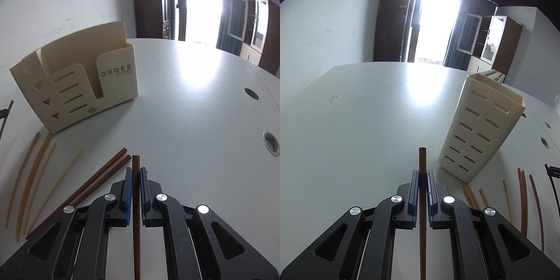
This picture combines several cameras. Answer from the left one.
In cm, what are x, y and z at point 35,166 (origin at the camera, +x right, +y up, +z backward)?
(-18.7, -4.7, -18.0)

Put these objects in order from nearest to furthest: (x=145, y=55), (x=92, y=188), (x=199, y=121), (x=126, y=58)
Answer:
1. (x=92, y=188)
2. (x=126, y=58)
3. (x=199, y=121)
4. (x=145, y=55)

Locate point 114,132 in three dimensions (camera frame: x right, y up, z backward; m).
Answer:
(-0.042, 0.013, -0.216)

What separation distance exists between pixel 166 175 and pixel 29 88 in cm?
23.8

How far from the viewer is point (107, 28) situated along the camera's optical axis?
0.157m

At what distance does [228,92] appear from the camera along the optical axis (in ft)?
0.891

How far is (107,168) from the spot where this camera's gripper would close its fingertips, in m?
0.064

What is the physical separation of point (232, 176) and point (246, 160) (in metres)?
0.047

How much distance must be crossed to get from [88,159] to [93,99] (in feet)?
0.339

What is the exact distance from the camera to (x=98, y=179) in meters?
0.168

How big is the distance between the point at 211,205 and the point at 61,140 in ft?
0.860

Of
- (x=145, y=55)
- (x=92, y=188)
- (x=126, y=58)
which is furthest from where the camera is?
(x=145, y=55)

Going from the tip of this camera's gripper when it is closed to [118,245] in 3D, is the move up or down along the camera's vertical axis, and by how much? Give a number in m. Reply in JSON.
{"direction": "down", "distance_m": 0.085}

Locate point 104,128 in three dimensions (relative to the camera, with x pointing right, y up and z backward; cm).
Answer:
(-6.1, 2.0, -22.2)

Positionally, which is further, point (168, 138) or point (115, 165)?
point (168, 138)

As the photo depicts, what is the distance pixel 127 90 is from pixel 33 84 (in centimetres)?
16.5

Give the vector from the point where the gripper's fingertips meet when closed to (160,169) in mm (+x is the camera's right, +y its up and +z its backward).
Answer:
(29, -2, -45)

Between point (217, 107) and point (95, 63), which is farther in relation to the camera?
point (217, 107)

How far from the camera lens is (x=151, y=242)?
0.119 metres

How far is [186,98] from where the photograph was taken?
0.257 metres

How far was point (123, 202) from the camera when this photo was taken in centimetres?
7.4

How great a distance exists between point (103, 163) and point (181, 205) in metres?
0.137

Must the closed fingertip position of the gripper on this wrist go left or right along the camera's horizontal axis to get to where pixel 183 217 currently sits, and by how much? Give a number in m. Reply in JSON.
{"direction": "right", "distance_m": 0.024}

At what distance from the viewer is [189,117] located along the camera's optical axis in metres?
0.225

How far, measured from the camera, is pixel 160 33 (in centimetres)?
154.2

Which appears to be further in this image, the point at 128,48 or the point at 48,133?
the point at 48,133

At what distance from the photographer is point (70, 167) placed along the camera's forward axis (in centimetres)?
18.2
